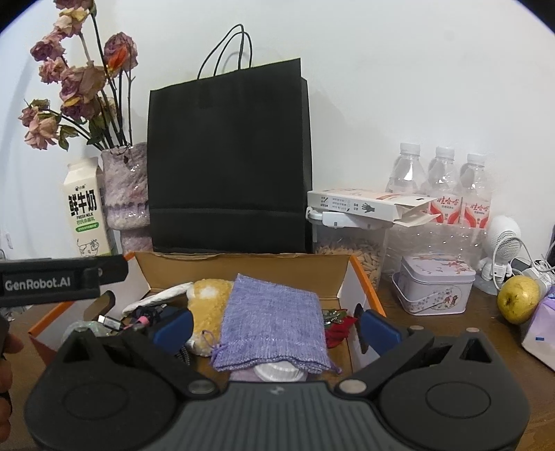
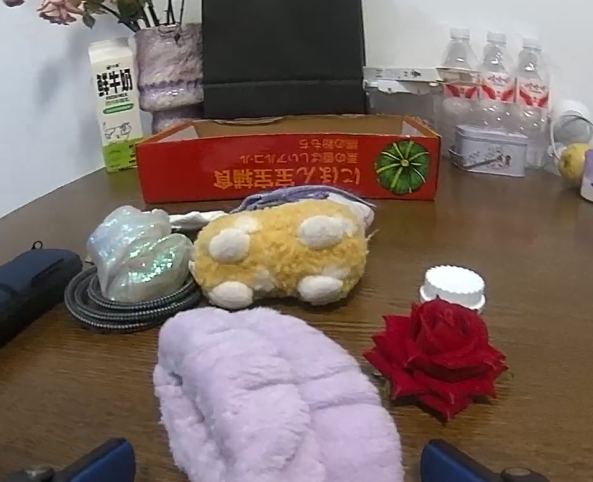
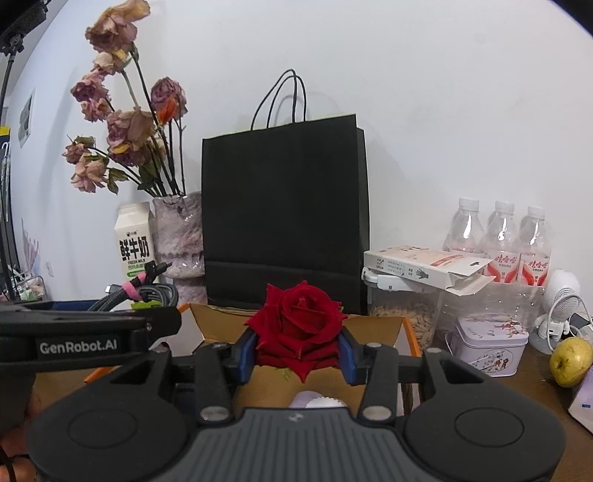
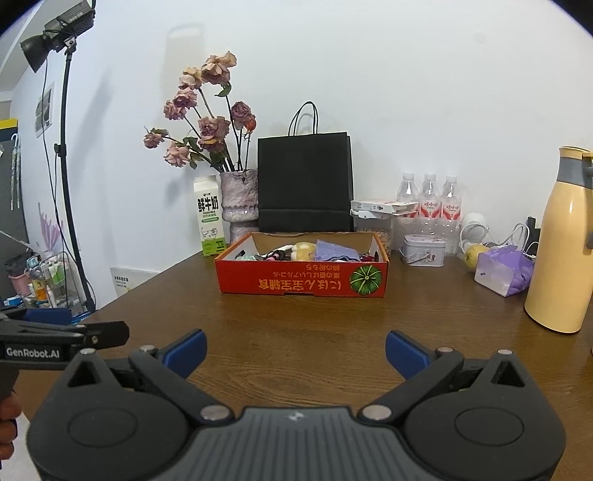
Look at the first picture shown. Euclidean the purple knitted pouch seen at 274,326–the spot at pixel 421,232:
279 mm
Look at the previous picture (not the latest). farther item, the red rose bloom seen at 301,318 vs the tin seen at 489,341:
the tin
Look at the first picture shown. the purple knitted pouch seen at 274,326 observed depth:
206 mm
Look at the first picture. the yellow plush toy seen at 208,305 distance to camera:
251 mm
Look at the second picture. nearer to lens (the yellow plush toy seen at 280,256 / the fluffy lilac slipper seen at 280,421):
the fluffy lilac slipper
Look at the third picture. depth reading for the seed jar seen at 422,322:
340 mm
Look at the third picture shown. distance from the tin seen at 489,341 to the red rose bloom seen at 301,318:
288 mm
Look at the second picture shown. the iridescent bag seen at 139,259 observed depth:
254 mm
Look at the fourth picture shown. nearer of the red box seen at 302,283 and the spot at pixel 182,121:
the red box seen at 302,283
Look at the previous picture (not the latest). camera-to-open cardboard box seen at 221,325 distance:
406 mm
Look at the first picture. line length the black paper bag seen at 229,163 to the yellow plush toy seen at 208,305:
188 mm
